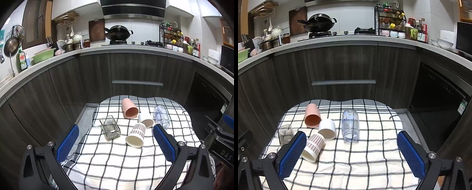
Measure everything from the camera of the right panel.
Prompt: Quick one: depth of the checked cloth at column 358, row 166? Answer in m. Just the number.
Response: 0.304

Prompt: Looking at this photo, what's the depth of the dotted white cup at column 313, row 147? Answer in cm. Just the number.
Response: 30.6

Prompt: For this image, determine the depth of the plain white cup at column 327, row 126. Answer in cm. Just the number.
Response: 37.6

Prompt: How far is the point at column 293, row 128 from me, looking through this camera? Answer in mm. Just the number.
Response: 437

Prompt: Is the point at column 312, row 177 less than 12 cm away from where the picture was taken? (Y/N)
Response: N

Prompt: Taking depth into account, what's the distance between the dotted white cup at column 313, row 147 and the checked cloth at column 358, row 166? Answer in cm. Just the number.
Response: 15.7

